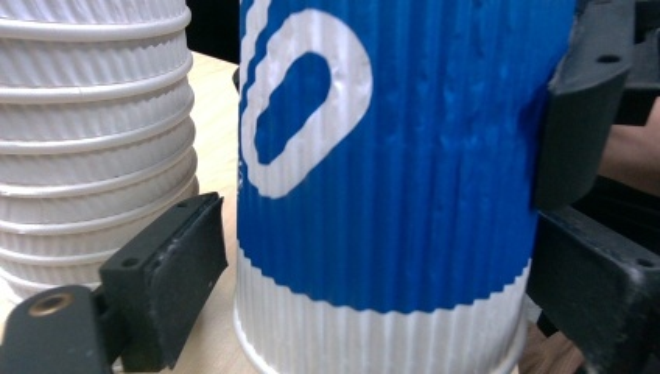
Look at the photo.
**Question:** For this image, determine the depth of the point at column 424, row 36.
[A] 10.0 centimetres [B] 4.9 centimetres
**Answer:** [B] 4.9 centimetres

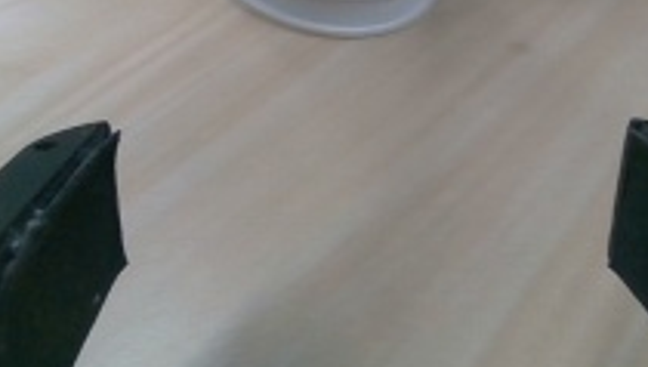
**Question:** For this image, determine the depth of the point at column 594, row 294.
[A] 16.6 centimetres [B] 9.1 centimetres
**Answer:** [A] 16.6 centimetres

